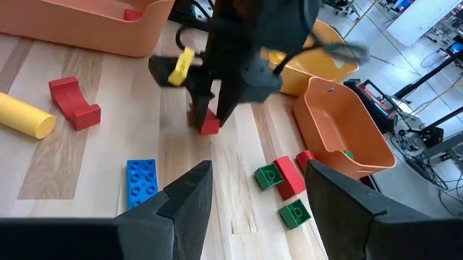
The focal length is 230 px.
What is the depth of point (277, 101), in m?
0.515
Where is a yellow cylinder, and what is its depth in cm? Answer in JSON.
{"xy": [22, 116], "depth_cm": 24.4}
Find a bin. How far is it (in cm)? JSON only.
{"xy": [338, 128], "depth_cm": 53.9}
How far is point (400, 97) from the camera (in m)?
3.162
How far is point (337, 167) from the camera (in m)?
0.395
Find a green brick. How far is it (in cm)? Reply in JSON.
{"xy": [293, 212], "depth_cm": 33.4}
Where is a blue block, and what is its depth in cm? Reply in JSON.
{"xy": [142, 180], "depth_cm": 26.9}
